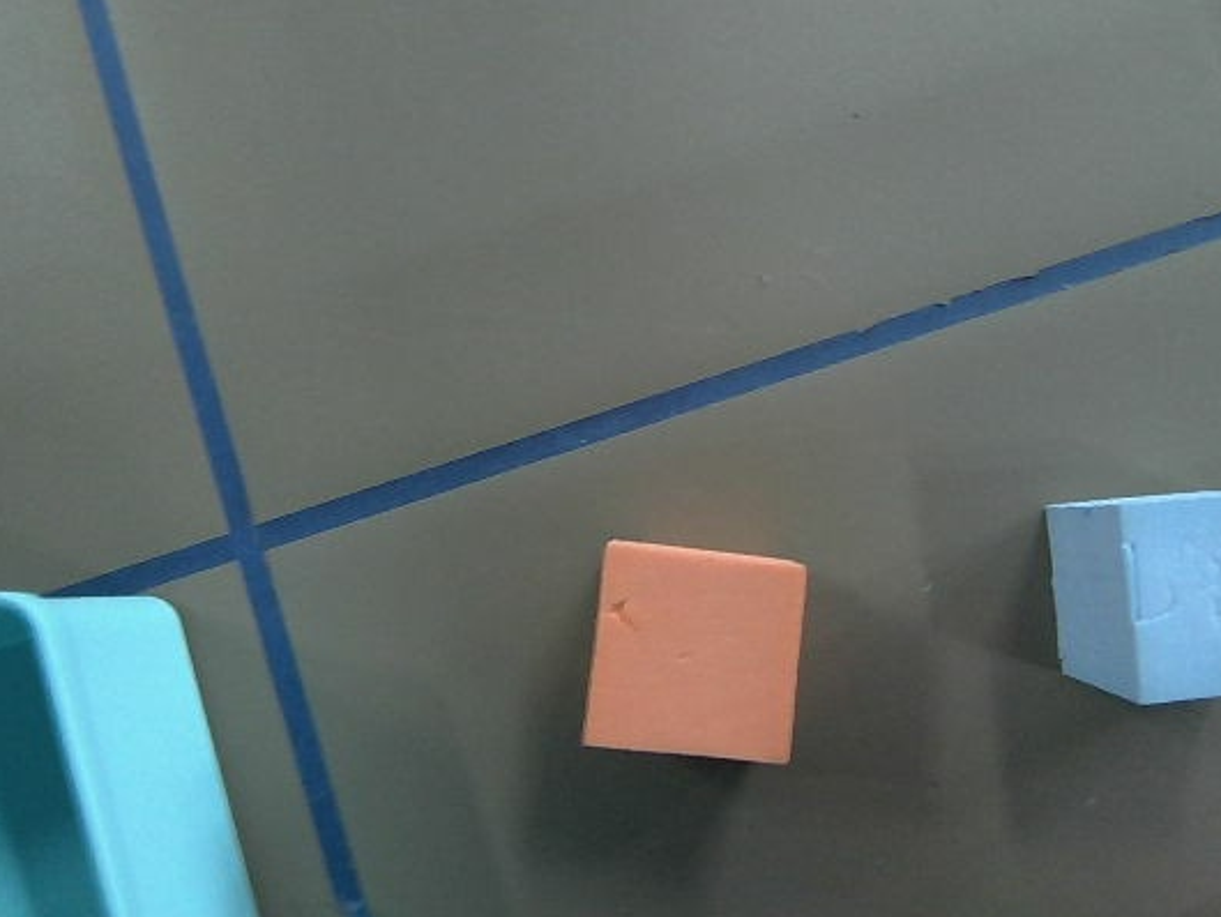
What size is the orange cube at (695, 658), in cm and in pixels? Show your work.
Physical size ≈ 6.0 cm
Endpoints: (686, 753), (707, 551)
Apparent size = √((707 − 686)² + (753 − 551)²) = 203 px
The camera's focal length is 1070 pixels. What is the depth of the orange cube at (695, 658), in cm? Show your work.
Depth = focal length × physical size / apparent size = 1070 × 6.0 / 203 = 31.6 cm
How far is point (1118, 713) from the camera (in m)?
0.382
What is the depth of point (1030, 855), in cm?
37.7
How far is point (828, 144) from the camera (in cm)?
39.8
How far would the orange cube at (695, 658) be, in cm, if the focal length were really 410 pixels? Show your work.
Depth = focal length × physical size / apparent size = 410 × 6.0 / 203 = 12.1 cm
